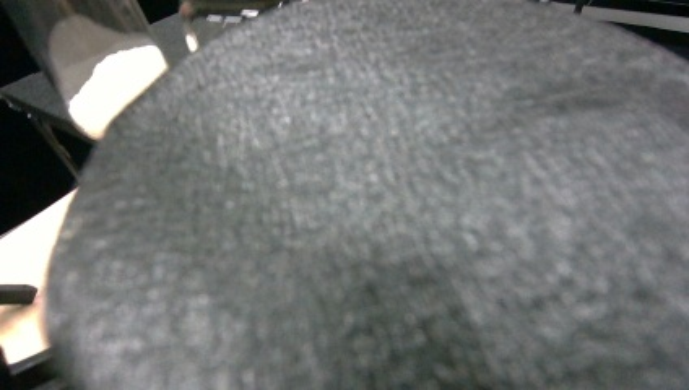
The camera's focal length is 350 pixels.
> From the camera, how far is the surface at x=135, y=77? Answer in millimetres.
202
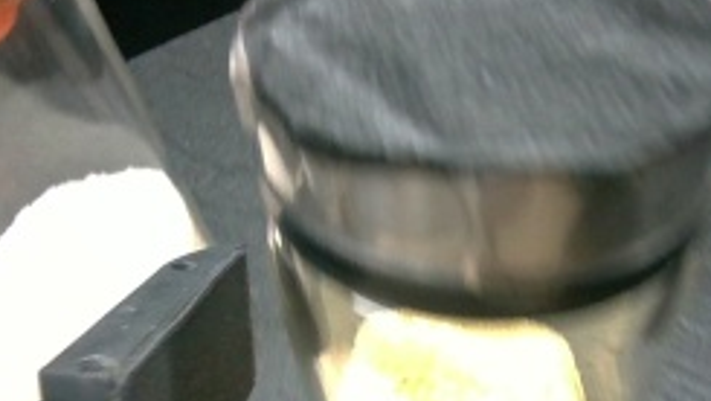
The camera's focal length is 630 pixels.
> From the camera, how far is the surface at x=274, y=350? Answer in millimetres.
450
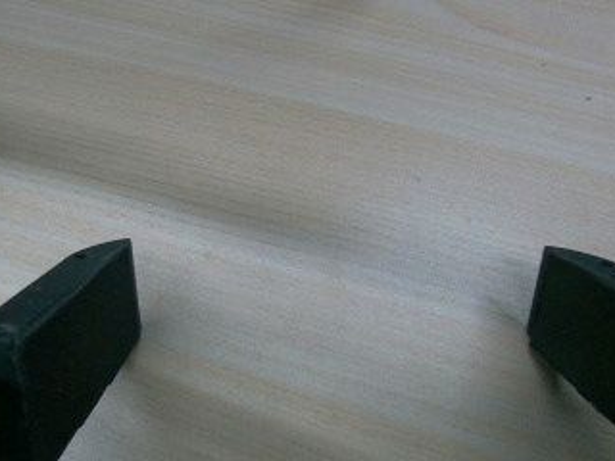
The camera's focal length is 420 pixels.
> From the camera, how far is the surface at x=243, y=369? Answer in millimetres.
94
